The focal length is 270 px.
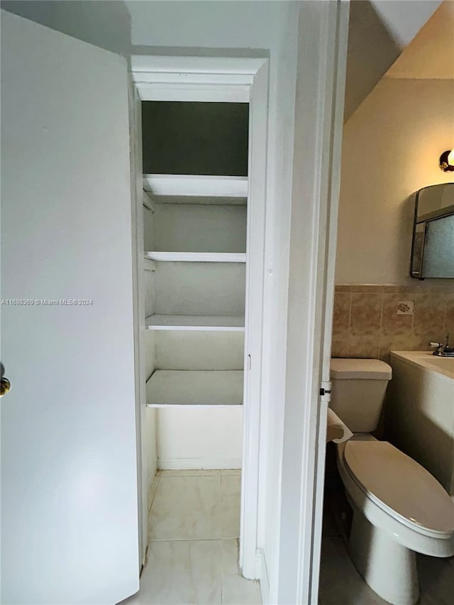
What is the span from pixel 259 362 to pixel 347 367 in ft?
2.43

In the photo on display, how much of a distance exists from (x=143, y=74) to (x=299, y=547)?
5.60 ft

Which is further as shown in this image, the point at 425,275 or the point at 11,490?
the point at 425,275

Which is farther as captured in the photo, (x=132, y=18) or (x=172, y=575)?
(x=172, y=575)

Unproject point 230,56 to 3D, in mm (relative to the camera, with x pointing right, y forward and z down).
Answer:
(12, 983, -890)

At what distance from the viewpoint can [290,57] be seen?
0.81 metres

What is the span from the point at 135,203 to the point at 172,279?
0.67m

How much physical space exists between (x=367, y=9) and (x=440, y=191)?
1.19 meters

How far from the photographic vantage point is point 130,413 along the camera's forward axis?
3.30 feet

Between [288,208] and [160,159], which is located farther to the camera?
[160,159]

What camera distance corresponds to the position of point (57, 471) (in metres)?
0.97

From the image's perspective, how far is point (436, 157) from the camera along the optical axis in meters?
1.66

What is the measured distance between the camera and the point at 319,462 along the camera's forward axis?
81 cm

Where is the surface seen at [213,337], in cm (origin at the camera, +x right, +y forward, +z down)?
(-8, 173, 22)

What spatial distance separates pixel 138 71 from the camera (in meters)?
1.00

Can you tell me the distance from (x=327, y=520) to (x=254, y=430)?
0.89 meters

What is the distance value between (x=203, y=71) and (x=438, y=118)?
4.99 ft

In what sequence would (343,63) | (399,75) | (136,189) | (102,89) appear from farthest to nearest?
(399,75) → (136,189) → (102,89) → (343,63)

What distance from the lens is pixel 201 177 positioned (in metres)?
1.17

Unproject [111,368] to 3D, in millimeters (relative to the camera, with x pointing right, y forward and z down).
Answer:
(-416, 976, 237)

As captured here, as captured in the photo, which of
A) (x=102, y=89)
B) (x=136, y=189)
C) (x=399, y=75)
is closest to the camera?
(x=102, y=89)

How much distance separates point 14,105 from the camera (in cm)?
84

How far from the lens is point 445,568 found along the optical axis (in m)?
1.27
